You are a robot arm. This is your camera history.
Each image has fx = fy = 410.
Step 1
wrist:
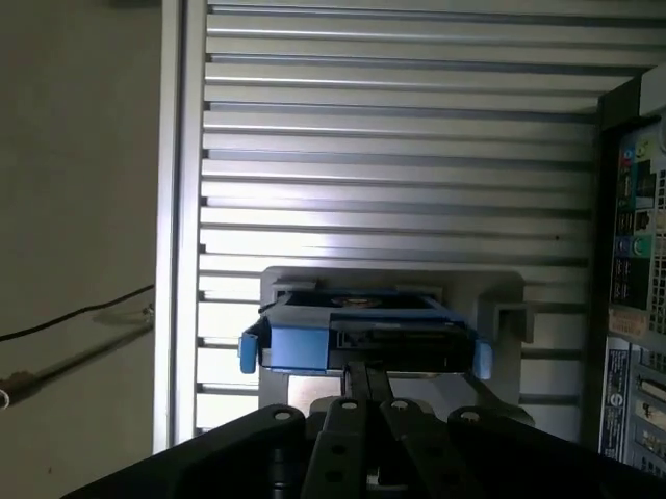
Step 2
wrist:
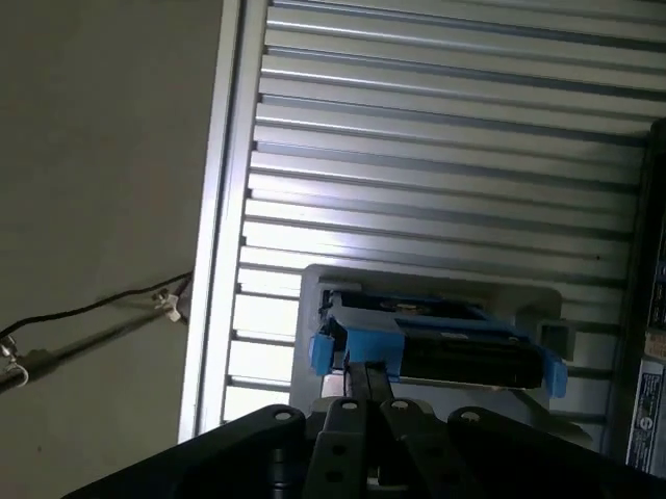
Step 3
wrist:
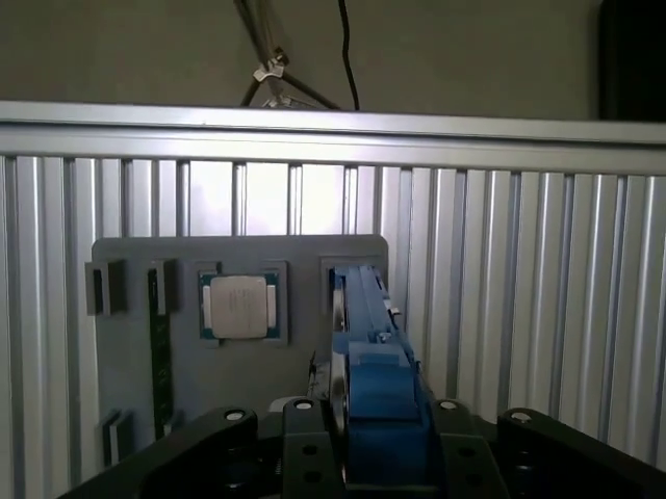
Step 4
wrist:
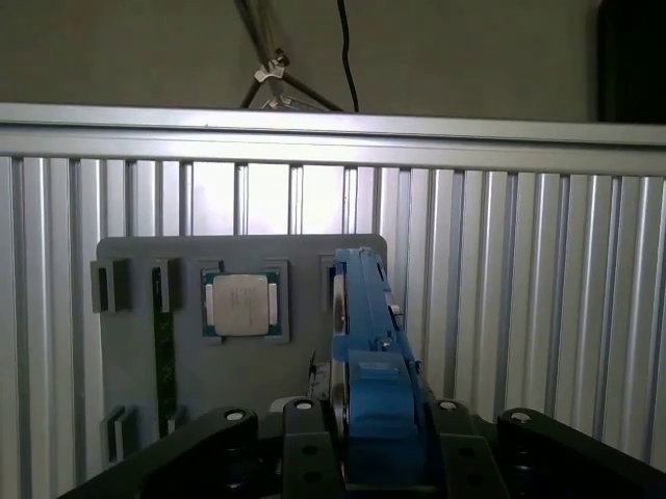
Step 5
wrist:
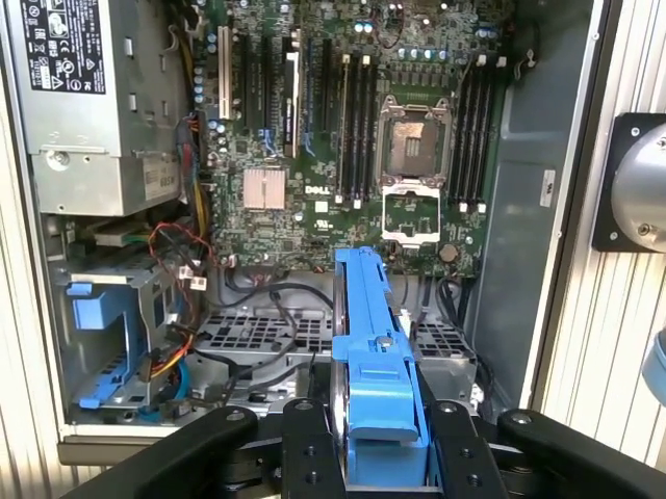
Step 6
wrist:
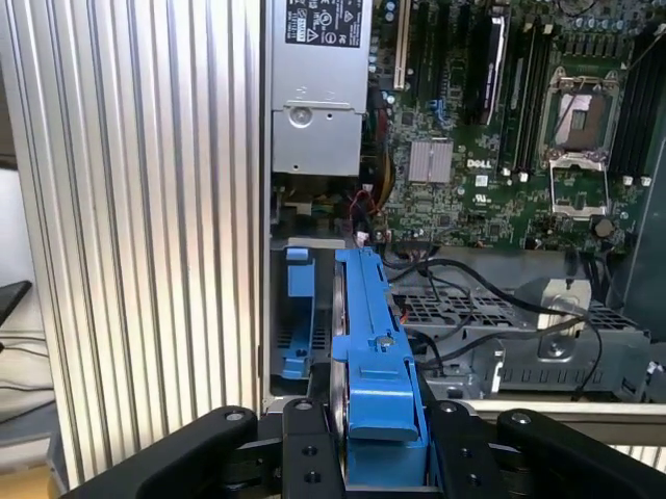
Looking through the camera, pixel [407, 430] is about 9.9cm away.
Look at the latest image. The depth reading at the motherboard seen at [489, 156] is 45.5cm.
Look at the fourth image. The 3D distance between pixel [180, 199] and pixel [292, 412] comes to 23.4cm.
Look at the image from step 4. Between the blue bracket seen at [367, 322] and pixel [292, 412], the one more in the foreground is pixel [292, 412].
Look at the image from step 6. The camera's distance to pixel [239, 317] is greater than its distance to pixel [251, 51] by 8.2cm.
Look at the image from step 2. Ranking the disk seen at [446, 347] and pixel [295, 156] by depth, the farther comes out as pixel [295, 156].
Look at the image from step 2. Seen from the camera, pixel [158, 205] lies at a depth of 115.8cm.
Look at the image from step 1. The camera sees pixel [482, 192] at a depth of 35.0cm.
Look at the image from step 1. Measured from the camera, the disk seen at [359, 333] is 19.6cm away.
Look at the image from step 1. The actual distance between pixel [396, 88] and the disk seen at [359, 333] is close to 24.1cm.
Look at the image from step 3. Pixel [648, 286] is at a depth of 31.5cm.
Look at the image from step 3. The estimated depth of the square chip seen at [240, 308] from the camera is 28.0cm.
